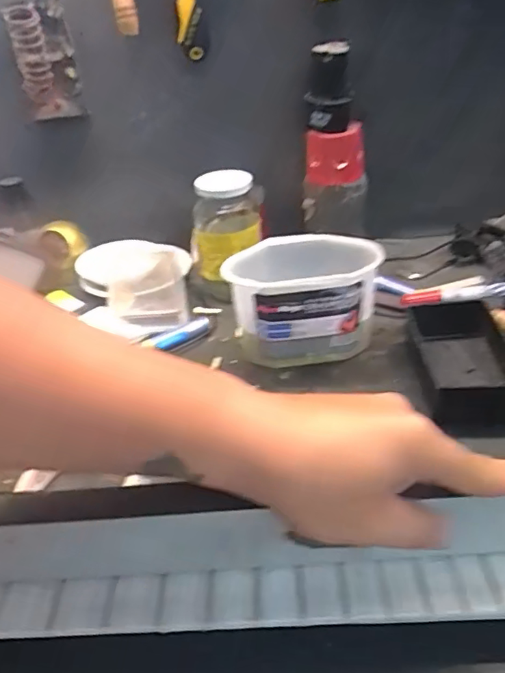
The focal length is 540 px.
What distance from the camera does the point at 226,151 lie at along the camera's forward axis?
26.82 inches

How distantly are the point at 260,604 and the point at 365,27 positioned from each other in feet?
2.08

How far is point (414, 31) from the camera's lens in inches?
25.56

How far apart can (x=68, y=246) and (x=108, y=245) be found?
5.4 cm

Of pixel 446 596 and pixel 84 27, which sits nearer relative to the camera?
pixel 446 596

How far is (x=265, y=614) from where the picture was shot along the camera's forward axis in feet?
1.00

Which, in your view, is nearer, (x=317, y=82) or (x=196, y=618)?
(x=196, y=618)

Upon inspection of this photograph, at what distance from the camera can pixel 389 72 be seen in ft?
2.29

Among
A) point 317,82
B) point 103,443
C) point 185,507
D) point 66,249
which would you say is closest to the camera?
point 103,443

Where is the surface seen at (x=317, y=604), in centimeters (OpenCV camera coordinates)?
(3.7, 15.2, 30.5)

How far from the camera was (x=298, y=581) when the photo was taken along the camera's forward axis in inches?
12.52

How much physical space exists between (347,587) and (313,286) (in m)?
0.25

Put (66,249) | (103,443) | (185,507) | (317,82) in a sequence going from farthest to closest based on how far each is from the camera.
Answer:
(66,249), (317,82), (185,507), (103,443)

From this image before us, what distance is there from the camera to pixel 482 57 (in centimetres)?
65.3

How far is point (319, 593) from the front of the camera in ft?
1.02

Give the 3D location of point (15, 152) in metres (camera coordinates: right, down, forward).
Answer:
(-0.290, -0.226, 0.661)

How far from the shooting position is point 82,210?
2.315ft

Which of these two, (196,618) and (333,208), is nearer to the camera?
(196,618)

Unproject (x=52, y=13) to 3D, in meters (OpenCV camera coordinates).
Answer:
(-0.215, -0.347, 0.580)

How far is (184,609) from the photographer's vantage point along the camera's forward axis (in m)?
0.31

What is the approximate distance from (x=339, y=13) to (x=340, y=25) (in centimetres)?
1.9

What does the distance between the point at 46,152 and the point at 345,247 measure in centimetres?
40.2

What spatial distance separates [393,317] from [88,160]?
426 mm
